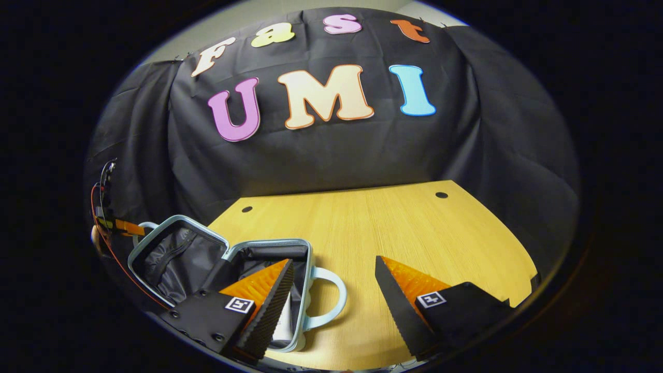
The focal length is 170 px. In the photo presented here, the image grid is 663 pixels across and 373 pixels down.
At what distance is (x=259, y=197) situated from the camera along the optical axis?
80.8 centimetres

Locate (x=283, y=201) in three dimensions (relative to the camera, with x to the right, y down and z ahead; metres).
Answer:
(-0.223, 0.059, 0.726)

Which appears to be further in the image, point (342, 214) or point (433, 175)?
point (433, 175)

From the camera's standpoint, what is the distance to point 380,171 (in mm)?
688

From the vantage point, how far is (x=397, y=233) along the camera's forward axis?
1.410 ft

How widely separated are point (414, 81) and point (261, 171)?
2.733 ft

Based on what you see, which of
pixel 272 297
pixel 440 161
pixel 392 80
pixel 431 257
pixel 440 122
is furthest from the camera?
pixel 440 161

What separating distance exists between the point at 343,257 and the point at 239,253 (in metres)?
0.277

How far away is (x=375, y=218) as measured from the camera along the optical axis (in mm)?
514

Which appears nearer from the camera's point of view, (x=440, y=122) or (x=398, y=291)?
(x=398, y=291)

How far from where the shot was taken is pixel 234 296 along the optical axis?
0.073m

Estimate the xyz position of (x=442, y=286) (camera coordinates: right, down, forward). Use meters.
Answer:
(0.079, 0.078, 0.078)

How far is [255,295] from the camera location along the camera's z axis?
0.081 m

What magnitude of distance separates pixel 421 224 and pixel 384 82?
24.99 inches

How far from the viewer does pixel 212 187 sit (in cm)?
69.6

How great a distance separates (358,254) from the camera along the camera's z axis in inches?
15.08

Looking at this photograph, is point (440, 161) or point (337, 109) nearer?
point (337, 109)

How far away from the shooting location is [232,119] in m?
0.541

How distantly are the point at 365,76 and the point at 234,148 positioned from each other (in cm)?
65.8

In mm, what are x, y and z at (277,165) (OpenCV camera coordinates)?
(-235, -121, 667)

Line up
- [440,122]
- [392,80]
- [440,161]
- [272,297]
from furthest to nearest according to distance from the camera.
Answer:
[440,161], [440,122], [392,80], [272,297]

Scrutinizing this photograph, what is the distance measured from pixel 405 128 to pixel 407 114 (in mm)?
70

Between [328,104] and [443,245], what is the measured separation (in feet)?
2.189
